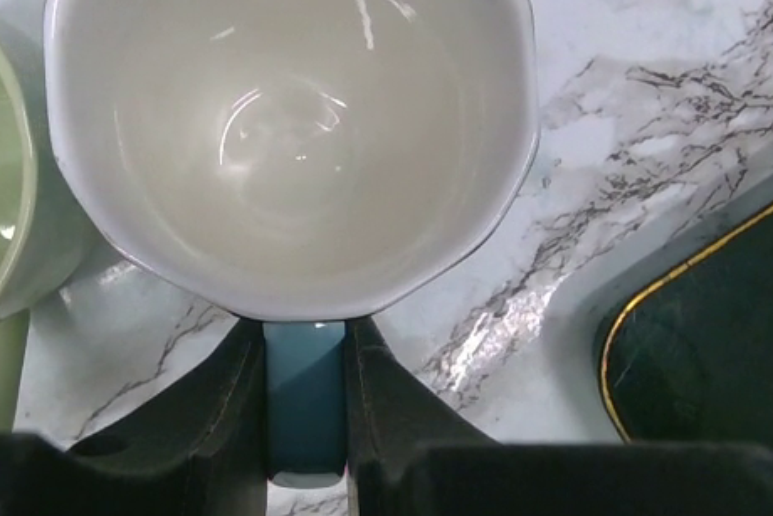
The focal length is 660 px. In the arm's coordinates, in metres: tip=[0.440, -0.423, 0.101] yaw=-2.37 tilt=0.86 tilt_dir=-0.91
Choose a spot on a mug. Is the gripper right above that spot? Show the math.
Mug: at (288, 26)
Spot straight below the gripper: (310, 322)
Error right in the image ≈ -0.006 m
Error up in the image ≈ 0.059 m
Image right, in the arm's axes = (cos(yaw), sin(yaw)) = (cos(-2.37), sin(-2.37)) = (-0.717, -0.697)
Image up, in the arm's axes = (-sin(yaw), cos(yaw)) = (0.697, -0.717)
Move = error right × image right + error up × image up = -0.006 × (-0.717, -0.697) + 0.059 × (0.697, -0.717) = (0.045, -0.038) m
Target = tip + move = (0.440, -0.423) + (0.045, -0.038) = (0.485, -0.461) m
Distance to move = √(0.045² + (-0.038)²) = 0.059 m
Lined up (within 0.02 m)? 0.059 ≥ 0.02, so no
